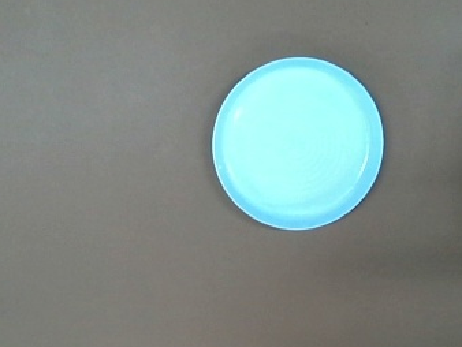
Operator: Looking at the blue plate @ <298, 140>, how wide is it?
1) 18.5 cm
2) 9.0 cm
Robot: 1
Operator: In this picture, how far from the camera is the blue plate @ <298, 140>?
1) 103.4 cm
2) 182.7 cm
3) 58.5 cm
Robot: 3
